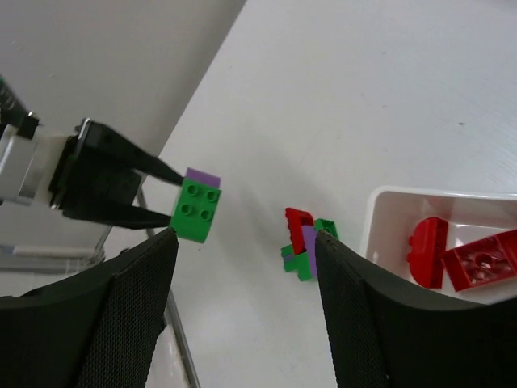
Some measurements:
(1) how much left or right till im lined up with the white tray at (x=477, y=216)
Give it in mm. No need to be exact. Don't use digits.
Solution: Right: one hundred eighty-two millimetres.
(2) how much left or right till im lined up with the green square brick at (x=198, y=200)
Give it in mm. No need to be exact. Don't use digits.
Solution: Left: forty-three millimetres.
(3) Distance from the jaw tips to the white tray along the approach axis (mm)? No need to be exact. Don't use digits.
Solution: Sixty-eight millimetres.
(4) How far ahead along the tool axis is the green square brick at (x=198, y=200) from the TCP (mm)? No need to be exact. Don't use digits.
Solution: Seventy-nine millimetres.
